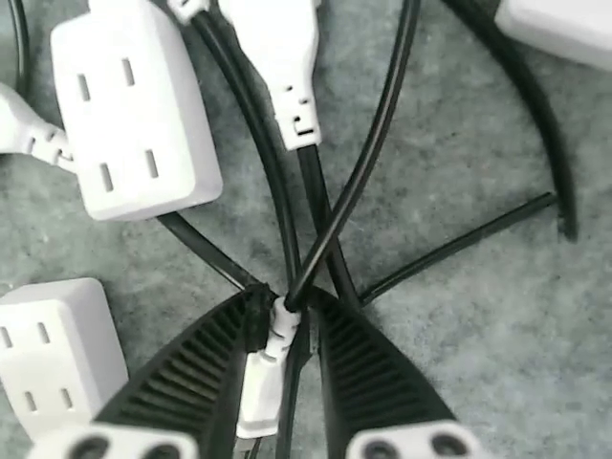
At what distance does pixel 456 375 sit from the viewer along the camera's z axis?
0.142 metres

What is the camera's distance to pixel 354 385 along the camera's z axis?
0.092 m

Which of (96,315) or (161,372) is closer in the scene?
(161,372)

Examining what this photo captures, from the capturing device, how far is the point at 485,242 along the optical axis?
0.128m

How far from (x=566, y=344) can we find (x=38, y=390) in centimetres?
17.3

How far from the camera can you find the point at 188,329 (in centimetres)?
10.5

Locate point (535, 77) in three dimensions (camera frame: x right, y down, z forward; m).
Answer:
(0.061, -0.038, 0.114)

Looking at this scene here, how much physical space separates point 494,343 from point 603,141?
66mm

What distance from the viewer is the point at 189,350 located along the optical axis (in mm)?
99

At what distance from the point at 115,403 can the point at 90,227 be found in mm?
90

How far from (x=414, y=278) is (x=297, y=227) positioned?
0.131 ft

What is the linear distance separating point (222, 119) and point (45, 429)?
0.408 feet

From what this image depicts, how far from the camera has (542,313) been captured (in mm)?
132

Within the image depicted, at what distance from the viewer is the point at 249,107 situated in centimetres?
12.6

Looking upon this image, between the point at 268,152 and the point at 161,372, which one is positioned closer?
the point at 161,372

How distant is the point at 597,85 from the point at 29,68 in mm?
166

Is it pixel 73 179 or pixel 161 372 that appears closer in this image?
pixel 161 372

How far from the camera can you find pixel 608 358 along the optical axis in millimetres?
133

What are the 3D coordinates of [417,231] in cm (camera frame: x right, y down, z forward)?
(3.5, 0.2, 13.0)

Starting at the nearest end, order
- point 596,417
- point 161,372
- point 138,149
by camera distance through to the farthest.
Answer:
point 161,372 < point 138,149 < point 596,417

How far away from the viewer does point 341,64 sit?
12.2cm

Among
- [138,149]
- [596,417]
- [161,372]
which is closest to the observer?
[161,372]

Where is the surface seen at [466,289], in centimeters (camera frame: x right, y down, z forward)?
(5.0, 2.0, 13.3)
